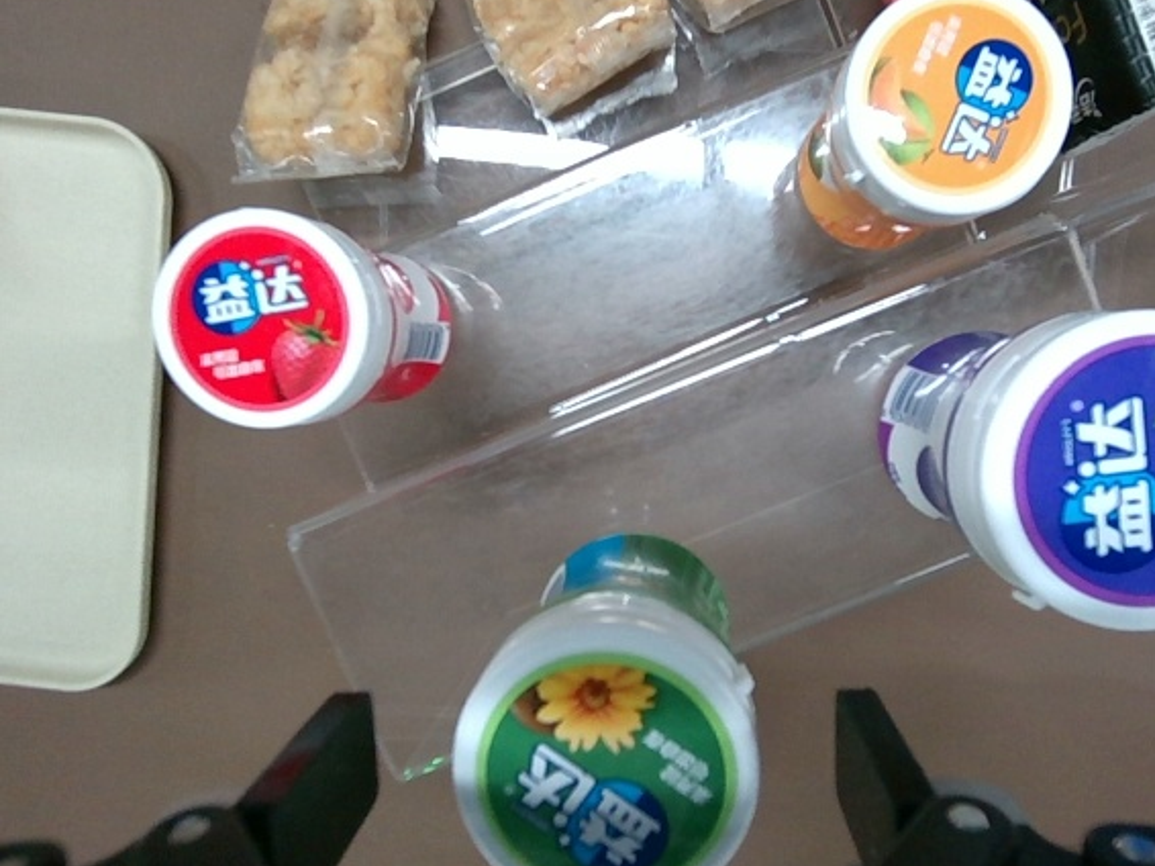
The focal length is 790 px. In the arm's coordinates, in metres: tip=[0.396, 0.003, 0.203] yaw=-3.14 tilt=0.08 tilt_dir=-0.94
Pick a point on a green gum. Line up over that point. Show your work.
Green gum: pixel (607, 758)
Spot straight below the gripper: (612, 698)
Error right in the image ≈ 0.002 m
Error up in the image ≈ -0.003 m
Image right, in the arm's axes = (cos(yaw), sin(yaw)) = (cos(-3.14), sin(-3.14)) = (-1.000, -0.002)
Image up, in the arm's axes = (-sin(yaw), cos(yaw)) = (0.002, -1.000)
Move = error right × image right + error up × image up = 0.002 × (-1.000, -0.002) + (-0.003) × (0.002, -1.000) = (-0.002, 0.003) m
Goal = tip + move = (0.396, 0.003) + (-0.002, 0.003) = (0.394, 0.006) m
Distance to move = √((-0.002)² + 0.003²) = 0.004 m
Lined up before the move (within 0.02 m)? 0.004 < 0.02, so yes
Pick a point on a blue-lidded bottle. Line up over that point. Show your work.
Blue-lidded bottle: pixel (1133, 468)
Spot straight below the gripper: (612, 698)
Error right in the image ≈ 0.089 m
Error up in the image ≈ 0.047 m
Image right, in the arm's axes = (cos(yaw), sin(yaw)) = (cos(-3.14), sin(-3.14)) = (-1.000, -0.002)
Image up, in the arm's axes = (-sin(yaw), cos(yaw)) = (0.002, -1.000)
Move = error right × image right + error up × image up = 0.089 × (-1.000, -0.002) + 0.047 × (0.002, -1.000) = (-0.089, -0.047) m
Goal = tip + move = (0.396, 0.003) + (-0.089, -0.047) = (0.307, -0.044) m
Distance to move = √((-0.089)² + (-0.047)²) = 0.101 m
Lined up before the move (within 0.02 m)? 0.101 ≥ 0.02, so no
